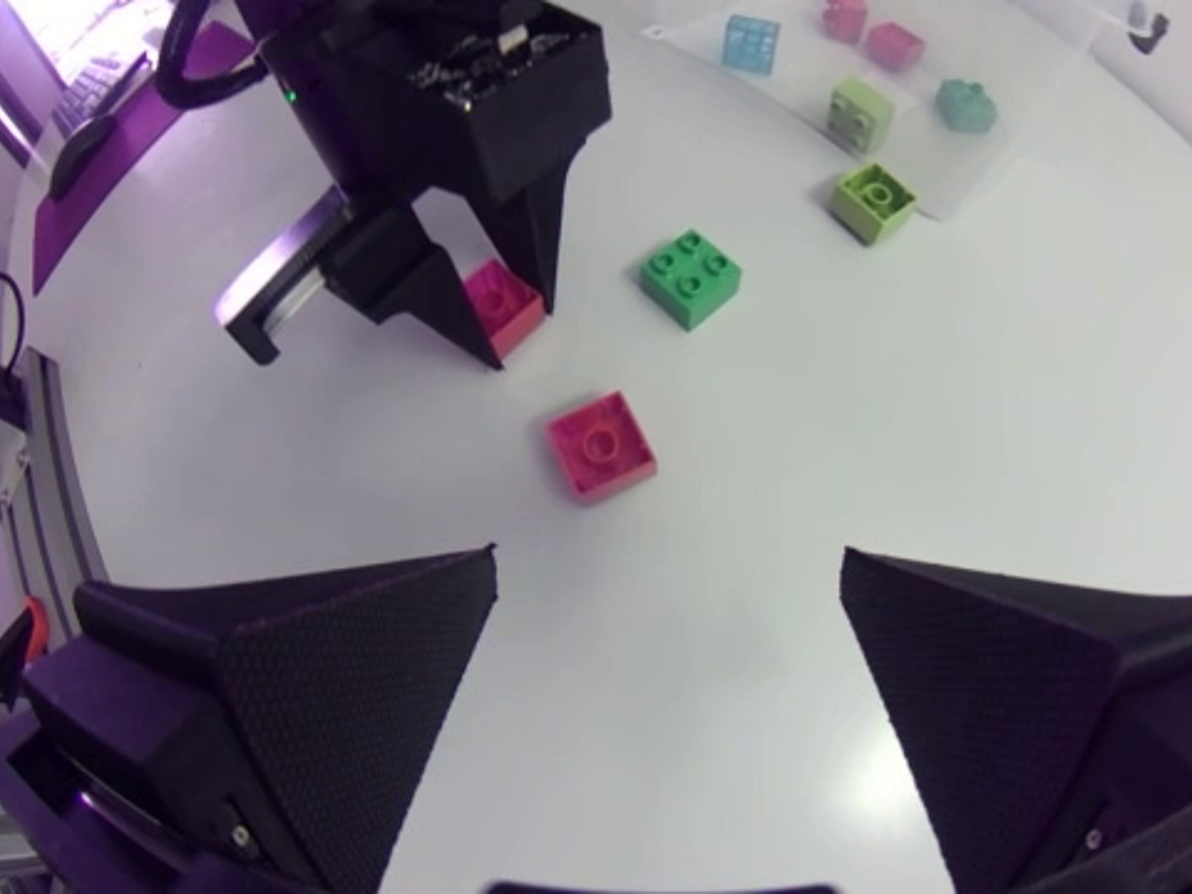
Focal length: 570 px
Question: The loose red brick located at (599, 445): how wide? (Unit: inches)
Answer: 1.4in

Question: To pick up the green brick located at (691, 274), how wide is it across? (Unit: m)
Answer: 0.037m

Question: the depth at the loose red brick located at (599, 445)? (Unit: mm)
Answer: 213mm

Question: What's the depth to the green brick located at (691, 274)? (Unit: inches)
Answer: 9.2in

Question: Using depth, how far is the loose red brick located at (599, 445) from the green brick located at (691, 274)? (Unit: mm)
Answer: 83mm

